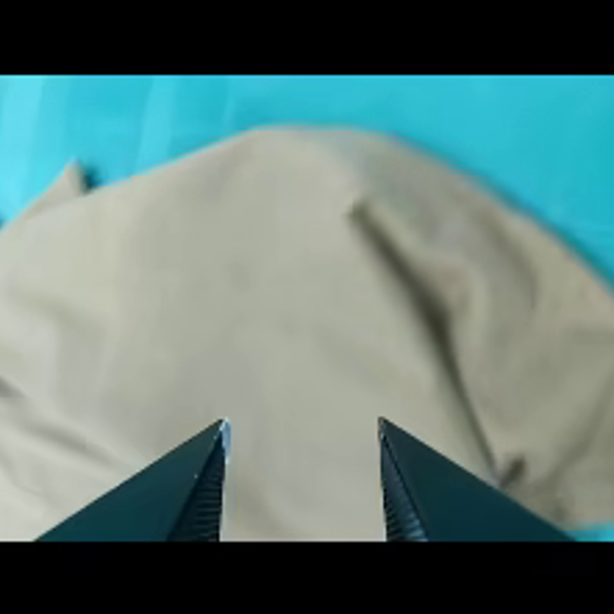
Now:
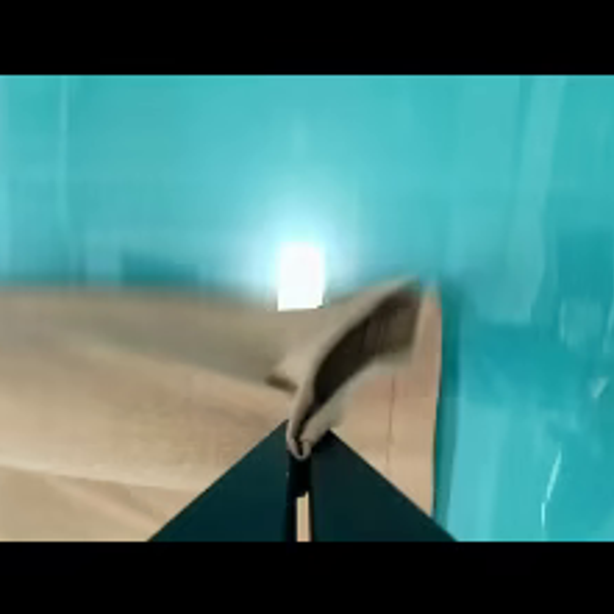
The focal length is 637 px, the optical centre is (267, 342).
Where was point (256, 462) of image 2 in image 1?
on the gripper
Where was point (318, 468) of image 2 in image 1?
on the gripper
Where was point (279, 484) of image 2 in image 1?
on the gripper
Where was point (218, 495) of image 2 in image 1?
on the gripper
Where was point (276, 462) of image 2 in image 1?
on the gripper
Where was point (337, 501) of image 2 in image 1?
on the gripper
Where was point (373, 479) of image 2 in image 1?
on the gripper
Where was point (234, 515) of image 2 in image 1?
on the gripper
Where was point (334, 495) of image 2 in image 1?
on the gripper
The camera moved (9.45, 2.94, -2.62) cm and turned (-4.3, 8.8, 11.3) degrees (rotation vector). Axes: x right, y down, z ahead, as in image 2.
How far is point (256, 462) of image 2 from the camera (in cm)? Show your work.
In image 1: it moves with the camera, so can't triangulate
Depth ~ 13.9 cm
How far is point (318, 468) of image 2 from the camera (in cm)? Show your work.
In image 1: it moves with the camera, so can't triangulate
Depth ~ 13.7 cm
